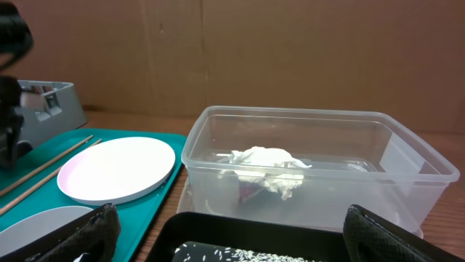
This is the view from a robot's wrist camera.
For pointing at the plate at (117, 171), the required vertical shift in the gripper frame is down.
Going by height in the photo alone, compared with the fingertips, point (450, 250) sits lower.
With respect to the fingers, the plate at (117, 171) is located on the left.
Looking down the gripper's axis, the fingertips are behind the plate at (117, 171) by 272 millimetres.
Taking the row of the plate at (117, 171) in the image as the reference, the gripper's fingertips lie below it.
